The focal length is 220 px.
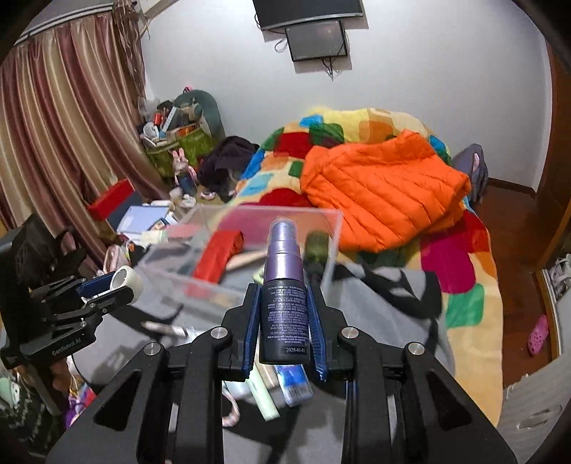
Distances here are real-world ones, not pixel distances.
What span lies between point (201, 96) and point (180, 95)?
0.827ft

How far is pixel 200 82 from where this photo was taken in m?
1.518

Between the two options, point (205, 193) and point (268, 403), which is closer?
point (268, 403)

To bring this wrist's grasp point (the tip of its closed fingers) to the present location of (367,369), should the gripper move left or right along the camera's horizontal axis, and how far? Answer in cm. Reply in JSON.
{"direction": "right", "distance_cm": 2.5}

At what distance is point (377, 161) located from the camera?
537mm

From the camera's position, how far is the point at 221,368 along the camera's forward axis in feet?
0.204

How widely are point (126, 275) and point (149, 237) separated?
2.336 ft

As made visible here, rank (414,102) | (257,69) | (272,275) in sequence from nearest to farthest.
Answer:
(272,275) → (414,102) → (257,69)

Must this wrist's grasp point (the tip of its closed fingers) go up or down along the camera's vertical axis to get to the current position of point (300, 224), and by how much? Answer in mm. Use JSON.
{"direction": "up", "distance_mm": 55}

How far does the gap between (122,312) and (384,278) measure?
415 millimetres

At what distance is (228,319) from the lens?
8.6 centimetres

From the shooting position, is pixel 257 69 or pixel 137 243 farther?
pixel 257 69

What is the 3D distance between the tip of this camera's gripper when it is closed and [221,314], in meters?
0.173

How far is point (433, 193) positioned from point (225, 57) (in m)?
1.837

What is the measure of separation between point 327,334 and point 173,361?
0.058m

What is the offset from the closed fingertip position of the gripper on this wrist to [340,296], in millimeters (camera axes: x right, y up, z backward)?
(77, -41, -142)

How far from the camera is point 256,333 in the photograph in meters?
0.086

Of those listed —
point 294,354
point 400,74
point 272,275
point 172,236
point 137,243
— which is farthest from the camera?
point 400,74

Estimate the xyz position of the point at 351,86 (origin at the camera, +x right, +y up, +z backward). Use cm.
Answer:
(51.6, 109.4, -126.7)

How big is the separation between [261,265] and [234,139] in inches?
38.74

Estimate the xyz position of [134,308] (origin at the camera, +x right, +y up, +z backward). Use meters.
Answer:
(-0.246, -0.121, -0.299)

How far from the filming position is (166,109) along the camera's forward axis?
5.236 ft

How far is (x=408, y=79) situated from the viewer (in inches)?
41.61

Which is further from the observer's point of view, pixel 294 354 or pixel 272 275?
pixel 272 275

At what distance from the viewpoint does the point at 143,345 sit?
0.245 meters

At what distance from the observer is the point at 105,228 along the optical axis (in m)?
0.959

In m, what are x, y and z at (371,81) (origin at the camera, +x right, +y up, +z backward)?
(0.647, 1.108, -1.185)
